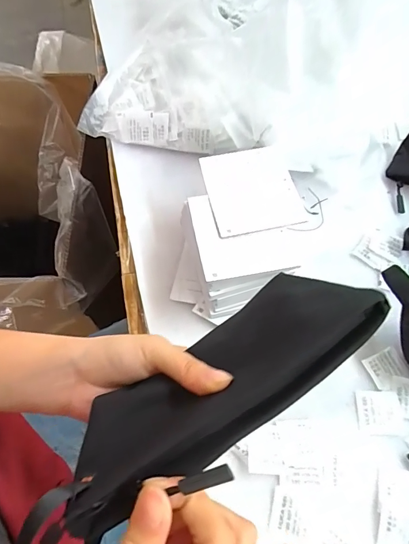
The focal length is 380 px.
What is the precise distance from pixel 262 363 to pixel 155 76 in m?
0.465

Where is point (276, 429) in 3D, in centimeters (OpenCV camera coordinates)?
(6.7, 14.8, 35.7)

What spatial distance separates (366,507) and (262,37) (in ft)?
1.585

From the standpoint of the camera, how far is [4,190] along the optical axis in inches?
43.74

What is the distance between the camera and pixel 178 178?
0.501 meters

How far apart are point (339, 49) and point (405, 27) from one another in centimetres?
46.4

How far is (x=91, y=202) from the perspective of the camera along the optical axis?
689 mm

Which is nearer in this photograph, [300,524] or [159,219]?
[300,524]

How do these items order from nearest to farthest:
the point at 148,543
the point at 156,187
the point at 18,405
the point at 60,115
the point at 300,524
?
the point at 148,543 → the point at 18,405 → the point at 300,524 → the point at 156,187 → the point at 60,115

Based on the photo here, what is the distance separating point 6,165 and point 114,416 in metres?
0.998

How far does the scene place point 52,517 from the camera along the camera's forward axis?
17.4cm

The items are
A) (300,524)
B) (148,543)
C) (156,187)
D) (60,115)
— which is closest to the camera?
(148,543)

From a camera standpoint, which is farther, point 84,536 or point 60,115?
point 60,115

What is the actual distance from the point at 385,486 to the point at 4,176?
1113 millimetres

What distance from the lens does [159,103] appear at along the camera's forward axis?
51.0 centimetres

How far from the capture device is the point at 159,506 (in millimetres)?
162

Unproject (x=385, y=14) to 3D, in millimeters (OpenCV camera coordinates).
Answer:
(347, -495, 731)

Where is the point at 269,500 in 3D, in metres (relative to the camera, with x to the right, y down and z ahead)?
(0.057, 0.200, 0.333)

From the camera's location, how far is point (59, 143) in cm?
81.6

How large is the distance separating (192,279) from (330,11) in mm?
339

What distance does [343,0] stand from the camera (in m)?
0.457

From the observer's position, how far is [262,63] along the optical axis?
0.446 meters

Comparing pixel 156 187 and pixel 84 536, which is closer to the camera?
pixel 84 536
